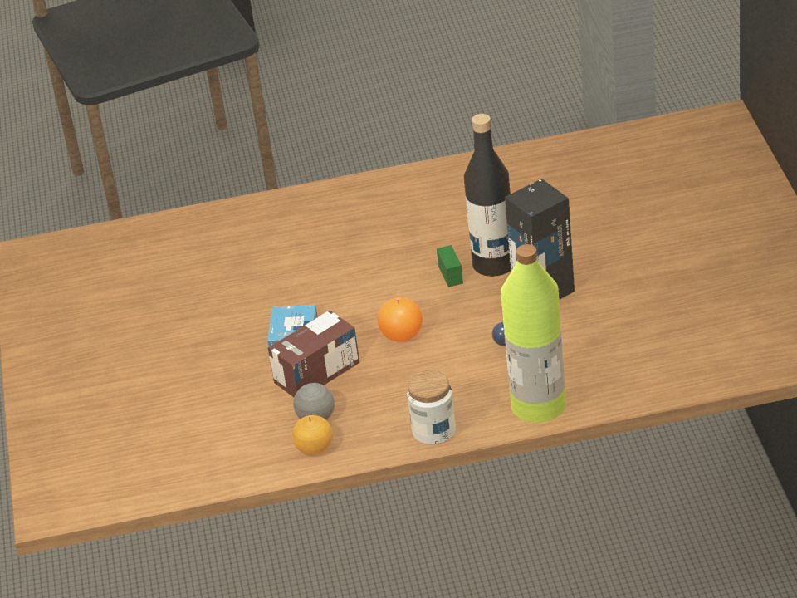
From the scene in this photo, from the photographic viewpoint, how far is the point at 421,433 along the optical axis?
352.4 cm

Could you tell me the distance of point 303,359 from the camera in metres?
3.61

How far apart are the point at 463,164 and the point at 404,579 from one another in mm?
840

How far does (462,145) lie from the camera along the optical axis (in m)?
5.49

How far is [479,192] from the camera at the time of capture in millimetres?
3743

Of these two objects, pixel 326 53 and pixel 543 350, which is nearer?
pixel 543 350

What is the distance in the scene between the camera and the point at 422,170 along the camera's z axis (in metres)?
4.11

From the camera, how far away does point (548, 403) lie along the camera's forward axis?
139.04 inches

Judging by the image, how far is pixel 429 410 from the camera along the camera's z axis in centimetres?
348.6

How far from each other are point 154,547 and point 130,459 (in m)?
0.96

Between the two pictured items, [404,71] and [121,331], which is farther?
[404,71]

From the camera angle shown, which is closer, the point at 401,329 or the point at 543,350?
the point at 543,350

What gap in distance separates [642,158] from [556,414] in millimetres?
707

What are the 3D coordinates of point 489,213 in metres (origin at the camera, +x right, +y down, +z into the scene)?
(0.152, -0.143, 3.768)

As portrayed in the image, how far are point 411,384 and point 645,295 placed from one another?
0.50 meters

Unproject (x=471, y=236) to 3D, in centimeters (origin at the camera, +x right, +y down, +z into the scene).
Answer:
(12.4, -10.7, 382.5)

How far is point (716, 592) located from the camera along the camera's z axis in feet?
14.00
